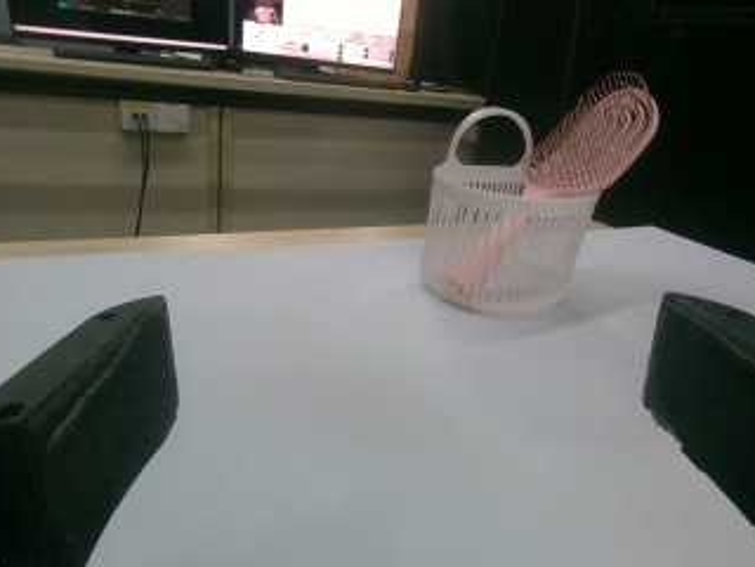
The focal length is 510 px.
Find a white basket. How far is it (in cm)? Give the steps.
Pixel: (503, 239)
Edge pixels: (432, 190), (582, 242)
Apparent size = √((582 − 432)² + (242 − 190)²) = 159 px
Physical size ≈ 12.0 cm
Depth = focal length × physical size / apparent size = 510 × 12.0 / 159 = 38.5 cm
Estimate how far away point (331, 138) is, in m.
1.619
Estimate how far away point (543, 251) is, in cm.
36.9
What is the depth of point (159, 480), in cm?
21.3
